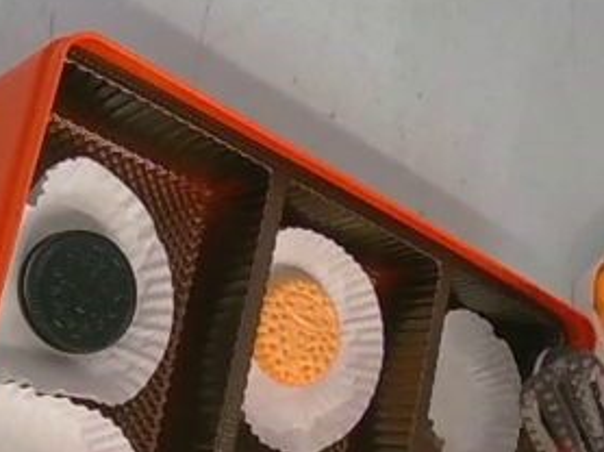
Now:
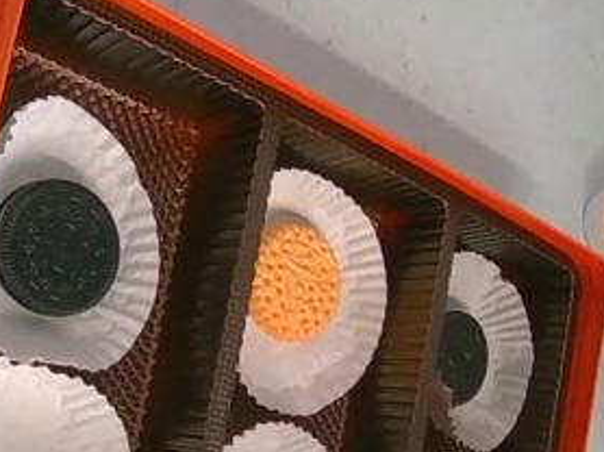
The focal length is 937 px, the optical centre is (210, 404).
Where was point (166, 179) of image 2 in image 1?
[180, 234]
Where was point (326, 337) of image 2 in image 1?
[327, 384]
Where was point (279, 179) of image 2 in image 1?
[284, 236]
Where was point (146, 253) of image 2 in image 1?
[161, 300]
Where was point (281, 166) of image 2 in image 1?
[286, 225]
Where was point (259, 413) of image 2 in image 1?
[262, 451]
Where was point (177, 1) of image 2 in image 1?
[194, 76]
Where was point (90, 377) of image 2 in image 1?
[107, 410]
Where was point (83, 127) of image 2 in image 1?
[107, 185]
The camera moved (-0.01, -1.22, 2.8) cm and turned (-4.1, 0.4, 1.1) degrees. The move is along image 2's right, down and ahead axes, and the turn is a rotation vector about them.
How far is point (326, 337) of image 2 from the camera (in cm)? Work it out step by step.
In image 1: (327, 384)
Lens distortion: small
With the camera's turn undone = (327, 384) rotated by (4.1, -0.4, -1.1) degrees = (320, 315)
Parallax in y = 315 - 337 = -22 px
Pixels from centre = 315 - 404 = -89 px
Depth = (focal length × move down - pixels from centre × move ahead) / parallax = (937 × (-1.22) - (-89) × 2.8) / (-22) = (-1143.14 - (-249.2)) / (-22) = -893.94 / (-22) = 40.6 cm
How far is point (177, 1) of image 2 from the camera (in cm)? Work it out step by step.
In image 1: (194, 76)
Lens distortion: small
With the camera's turn undone = (194, 76) rotated by (4.1, -0.4, -1.1) degrees = (180, -1)
Parallax in x = 180 - 177 = 3 px, too small to triangulate
Estimated depth ≈ 35.6 cm
